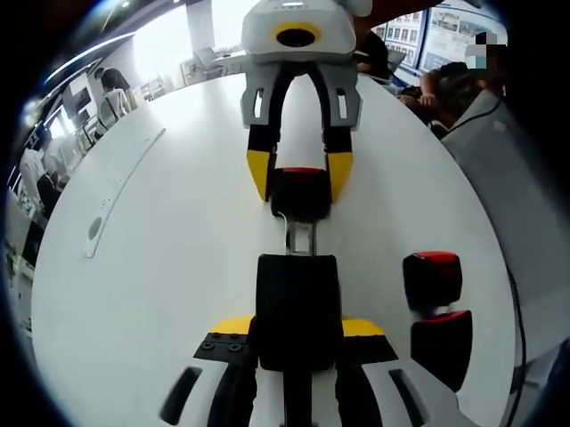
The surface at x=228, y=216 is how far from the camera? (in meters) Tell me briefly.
From the lens, the surface at x=228, y=216 is about 0.178 m away.
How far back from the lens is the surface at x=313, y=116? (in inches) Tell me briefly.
From where the picture was taken, the surface at x=313, y=116 is about 11.1 in away.
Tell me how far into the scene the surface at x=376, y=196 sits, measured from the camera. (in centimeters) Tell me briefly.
From where the picture was taken, the surface at x=376, y=196 is about 19.1 cm away.
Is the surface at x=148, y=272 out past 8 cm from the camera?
Yes.
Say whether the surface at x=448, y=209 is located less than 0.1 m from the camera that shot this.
No.
